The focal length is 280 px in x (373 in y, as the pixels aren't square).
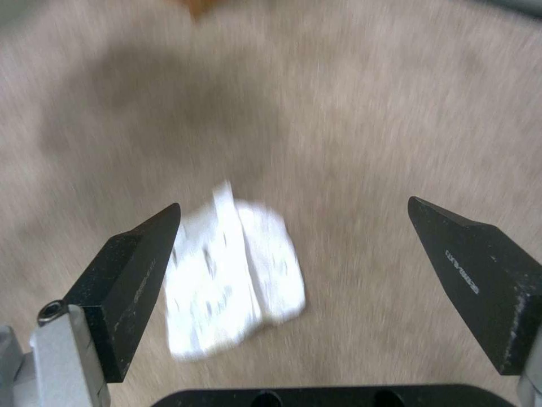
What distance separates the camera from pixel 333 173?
352 millimetres

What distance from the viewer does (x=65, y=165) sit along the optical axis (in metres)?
0.392

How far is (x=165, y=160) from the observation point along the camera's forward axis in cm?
38.3

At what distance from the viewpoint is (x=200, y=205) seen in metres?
0.345

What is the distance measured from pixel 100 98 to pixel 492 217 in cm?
56.8

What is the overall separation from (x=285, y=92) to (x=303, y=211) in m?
0.160

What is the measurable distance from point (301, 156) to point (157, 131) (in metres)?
0.215

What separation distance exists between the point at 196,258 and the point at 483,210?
331mm

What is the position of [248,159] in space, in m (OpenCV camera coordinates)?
(-0.032, -0.045, 0.371)

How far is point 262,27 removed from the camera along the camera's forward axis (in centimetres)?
48.9

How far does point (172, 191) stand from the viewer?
0.358m

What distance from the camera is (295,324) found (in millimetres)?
285

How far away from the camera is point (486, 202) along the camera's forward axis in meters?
0.318

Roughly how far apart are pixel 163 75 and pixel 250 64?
14.7 cm

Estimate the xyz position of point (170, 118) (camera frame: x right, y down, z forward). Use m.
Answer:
(-0.155, -0.097, 0.416)

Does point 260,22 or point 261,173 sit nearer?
point 261,173

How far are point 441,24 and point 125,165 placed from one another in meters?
0.526

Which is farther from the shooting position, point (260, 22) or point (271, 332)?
point (260, 22)

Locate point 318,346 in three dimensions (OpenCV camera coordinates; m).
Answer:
(0.047, 0.107, 0.275)

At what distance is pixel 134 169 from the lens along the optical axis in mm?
380
